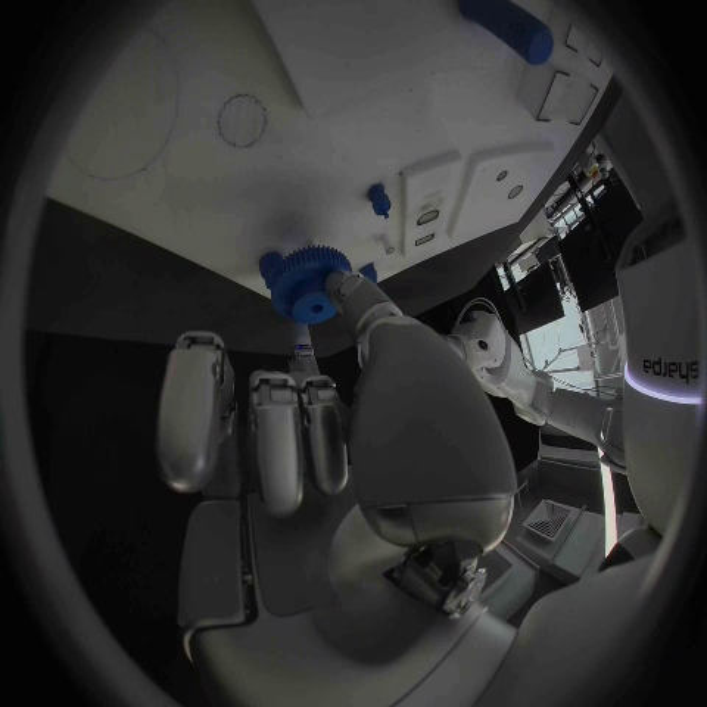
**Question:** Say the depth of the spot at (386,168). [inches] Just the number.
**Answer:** 4.5

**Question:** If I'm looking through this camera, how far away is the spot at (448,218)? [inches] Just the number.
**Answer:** 7.6

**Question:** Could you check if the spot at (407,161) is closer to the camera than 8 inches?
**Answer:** yep

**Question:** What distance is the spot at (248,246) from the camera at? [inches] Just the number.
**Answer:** 5.2

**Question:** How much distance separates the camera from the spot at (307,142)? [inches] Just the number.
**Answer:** 3.2

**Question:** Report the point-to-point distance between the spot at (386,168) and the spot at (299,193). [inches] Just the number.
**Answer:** 2.5

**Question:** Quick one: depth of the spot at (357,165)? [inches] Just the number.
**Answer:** 4.2

